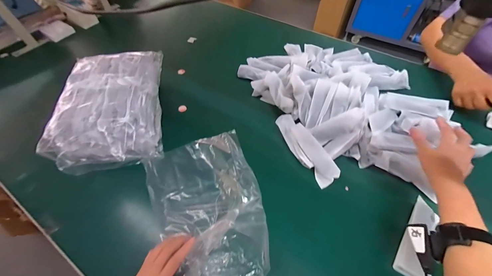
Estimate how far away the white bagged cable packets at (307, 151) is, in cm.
52.3
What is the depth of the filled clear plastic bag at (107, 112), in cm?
56.6
